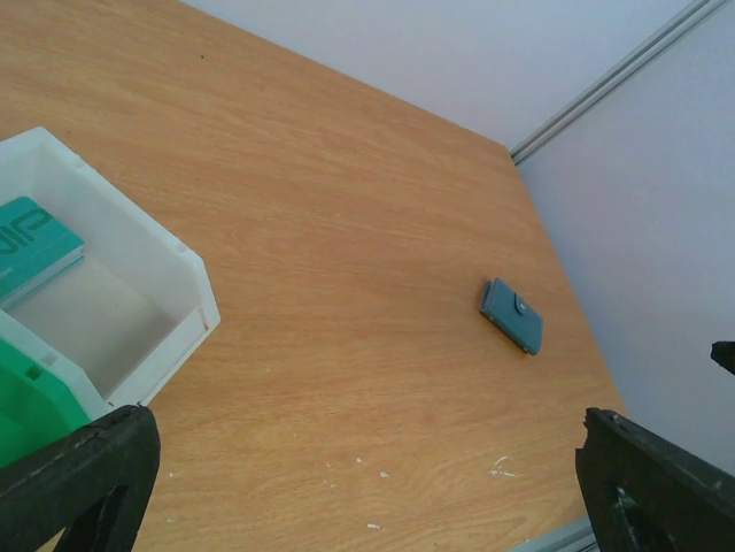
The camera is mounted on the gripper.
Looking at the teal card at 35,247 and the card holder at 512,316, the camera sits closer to the teal card.
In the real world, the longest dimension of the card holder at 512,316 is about 11.9 centimeters.
